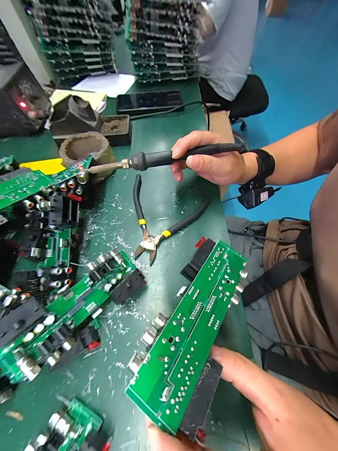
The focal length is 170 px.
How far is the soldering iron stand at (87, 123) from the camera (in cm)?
34.9
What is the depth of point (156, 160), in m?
0.22
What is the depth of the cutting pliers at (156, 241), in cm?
26.5
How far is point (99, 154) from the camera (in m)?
0.29
